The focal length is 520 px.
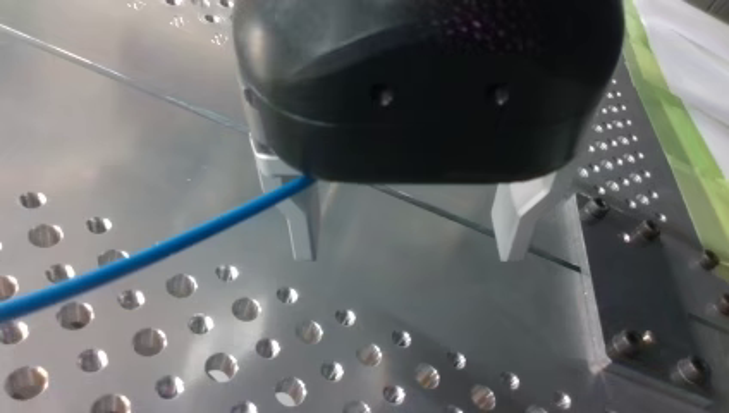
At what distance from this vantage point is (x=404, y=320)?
0.177 meters

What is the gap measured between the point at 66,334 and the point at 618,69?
43.9cm

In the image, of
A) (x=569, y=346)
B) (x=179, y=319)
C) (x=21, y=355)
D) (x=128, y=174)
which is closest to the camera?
(x=21, y=355)

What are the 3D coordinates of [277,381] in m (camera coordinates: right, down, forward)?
(-0.026, 0.044, 0.146)

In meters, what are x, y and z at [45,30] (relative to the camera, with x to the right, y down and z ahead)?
(-0.130, -0.077, 0.208)

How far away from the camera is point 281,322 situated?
6.27 inches

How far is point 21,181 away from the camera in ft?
0.522

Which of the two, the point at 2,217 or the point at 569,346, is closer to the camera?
the point at 2,217

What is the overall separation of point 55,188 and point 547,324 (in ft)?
0.582

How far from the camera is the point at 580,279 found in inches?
8.98

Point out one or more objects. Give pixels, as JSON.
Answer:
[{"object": "blue cable", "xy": [147, 258]}]

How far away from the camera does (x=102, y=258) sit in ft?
0.498

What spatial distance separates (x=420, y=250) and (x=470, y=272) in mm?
22

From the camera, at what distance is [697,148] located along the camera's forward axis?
0.379 metres

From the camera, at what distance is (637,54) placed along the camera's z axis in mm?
481

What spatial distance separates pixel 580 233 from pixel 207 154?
0.170m

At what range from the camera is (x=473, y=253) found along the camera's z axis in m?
0.214

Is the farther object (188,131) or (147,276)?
(188,131)
